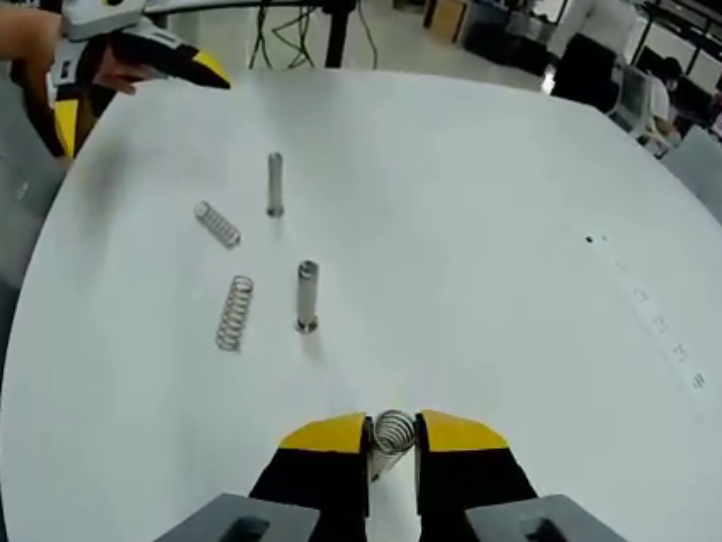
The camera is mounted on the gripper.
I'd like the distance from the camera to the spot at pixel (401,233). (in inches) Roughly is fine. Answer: Along the camera's viewing axis, the spot at pixel (401,233) is 13 inches out.
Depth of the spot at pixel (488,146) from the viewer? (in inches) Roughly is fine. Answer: The spot at pixel (488,146) has a depth from the camera of 19 inches.
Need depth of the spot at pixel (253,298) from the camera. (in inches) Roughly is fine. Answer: The image puts the spot at pixel (253,298) at a depth of 10 inches.
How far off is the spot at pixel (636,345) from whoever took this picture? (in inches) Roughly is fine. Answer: From where the picture was taken, the spot at pixel (636,345) is about 11 inches away.
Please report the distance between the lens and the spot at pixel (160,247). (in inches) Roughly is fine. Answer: The distance from the camera to the spot at pixel (160,247) comes out to 10 inches.
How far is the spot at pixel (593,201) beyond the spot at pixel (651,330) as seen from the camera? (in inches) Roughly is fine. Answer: Depth-wise, the spot at pixel (593,201) exceeds the spot at pixel (651,330) by 6 inches.
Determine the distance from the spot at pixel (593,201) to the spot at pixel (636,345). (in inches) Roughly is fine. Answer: Straight-line distance, the spot at pixel (593,201) to the spot at pixel (636,345): 10 inches.
